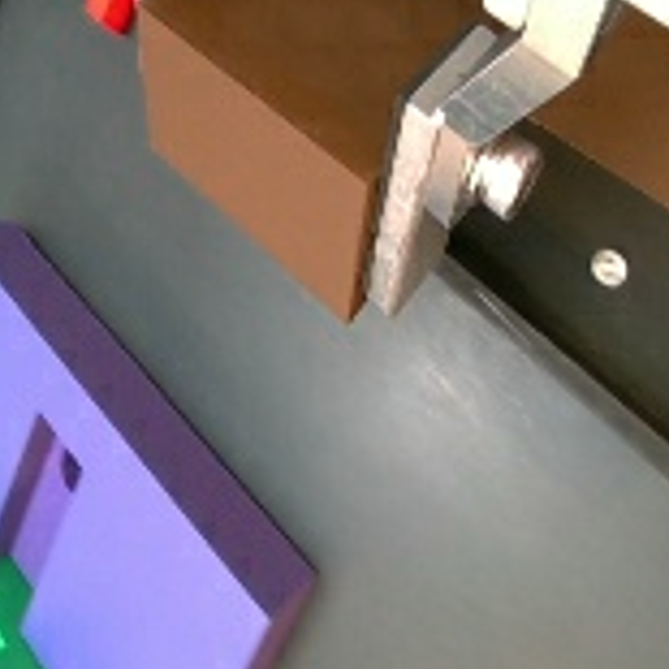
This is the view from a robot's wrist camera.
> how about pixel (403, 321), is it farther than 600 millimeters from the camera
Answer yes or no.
no
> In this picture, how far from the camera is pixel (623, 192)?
Approximately 262 millimeters.
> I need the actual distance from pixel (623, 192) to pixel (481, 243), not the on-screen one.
Around 52 millimeters, point to point.
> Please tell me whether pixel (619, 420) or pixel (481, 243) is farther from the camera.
Pixel (481, 243) is further away.
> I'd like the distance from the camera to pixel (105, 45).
That's 353 millimeters.
